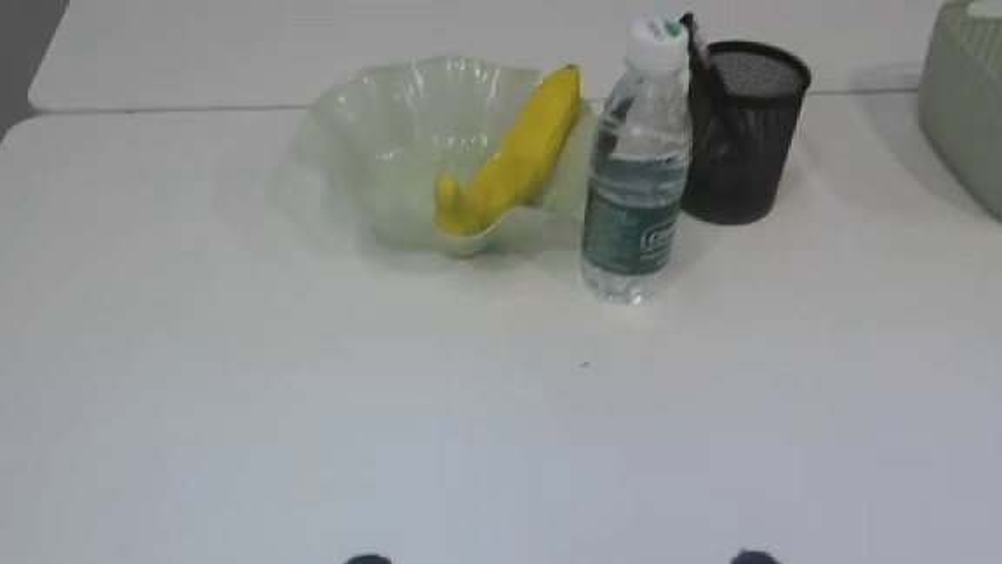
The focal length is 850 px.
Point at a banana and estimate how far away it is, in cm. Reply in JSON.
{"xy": [517, 169], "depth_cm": 60.2}
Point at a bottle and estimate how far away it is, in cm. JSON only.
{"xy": [641, 143], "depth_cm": 48.5}
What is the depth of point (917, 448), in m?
0.500
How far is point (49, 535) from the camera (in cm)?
43.7
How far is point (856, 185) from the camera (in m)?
0.675
